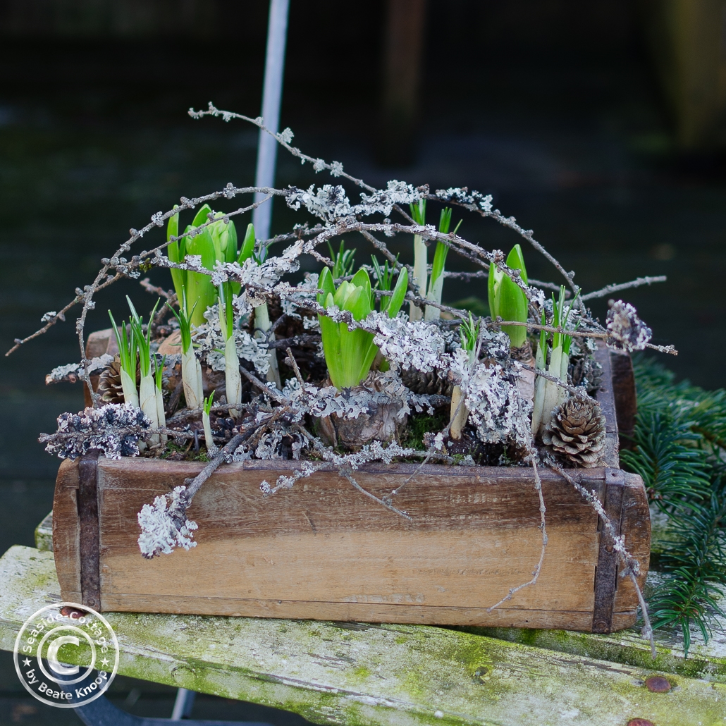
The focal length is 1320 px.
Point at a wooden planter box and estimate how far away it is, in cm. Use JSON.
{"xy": [362, 542], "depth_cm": 68.4}
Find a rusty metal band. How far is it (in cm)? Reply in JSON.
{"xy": [608, 554], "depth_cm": 67.5}
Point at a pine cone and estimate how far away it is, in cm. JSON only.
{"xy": [576, 432], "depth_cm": 66.6}
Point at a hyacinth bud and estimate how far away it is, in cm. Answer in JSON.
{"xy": [355, 341], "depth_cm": 66.8}
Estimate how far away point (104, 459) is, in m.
0.673
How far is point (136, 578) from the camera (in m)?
0.695
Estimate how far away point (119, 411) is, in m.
0.679
